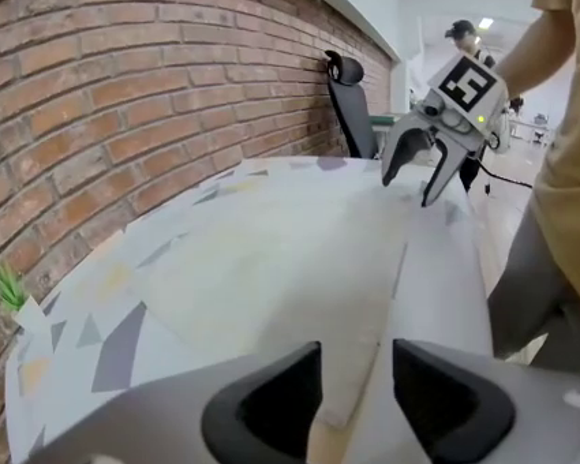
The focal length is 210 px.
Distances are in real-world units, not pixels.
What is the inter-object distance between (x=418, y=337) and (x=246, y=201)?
0.350m

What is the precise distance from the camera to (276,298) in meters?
0.185

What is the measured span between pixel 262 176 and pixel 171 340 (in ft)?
1.318

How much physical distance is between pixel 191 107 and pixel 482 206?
104.94 inches

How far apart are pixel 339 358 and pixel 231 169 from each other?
602 millimetres

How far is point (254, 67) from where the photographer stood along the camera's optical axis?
0.596 m

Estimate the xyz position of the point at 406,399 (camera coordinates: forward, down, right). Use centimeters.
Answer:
(7.3, 8.6, 5.3)

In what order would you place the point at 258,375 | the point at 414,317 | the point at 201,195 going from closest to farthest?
the point at 258,375
the point at 414,317
the point at 201,195

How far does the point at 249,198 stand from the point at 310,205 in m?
0.135

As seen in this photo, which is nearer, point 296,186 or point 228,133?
point 296,186

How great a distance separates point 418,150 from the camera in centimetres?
25.4

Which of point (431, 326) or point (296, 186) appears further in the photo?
point (296, 186)

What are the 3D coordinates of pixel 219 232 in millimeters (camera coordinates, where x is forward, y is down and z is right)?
(314, 1, -106)

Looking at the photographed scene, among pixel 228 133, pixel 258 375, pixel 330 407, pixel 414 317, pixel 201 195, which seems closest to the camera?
pixel 258 375

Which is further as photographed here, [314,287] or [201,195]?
[201,195]

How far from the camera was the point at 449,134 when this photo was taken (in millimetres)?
193

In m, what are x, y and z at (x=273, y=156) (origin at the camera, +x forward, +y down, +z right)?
(0.770, -0.284, -0.068)

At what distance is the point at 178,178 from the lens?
507 millimetres

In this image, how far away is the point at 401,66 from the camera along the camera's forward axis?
1883 millimetres

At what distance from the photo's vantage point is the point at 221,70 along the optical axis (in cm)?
51.6

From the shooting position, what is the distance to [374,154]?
40.64 inches

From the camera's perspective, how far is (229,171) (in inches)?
23.93

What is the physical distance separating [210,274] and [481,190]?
315.9cm
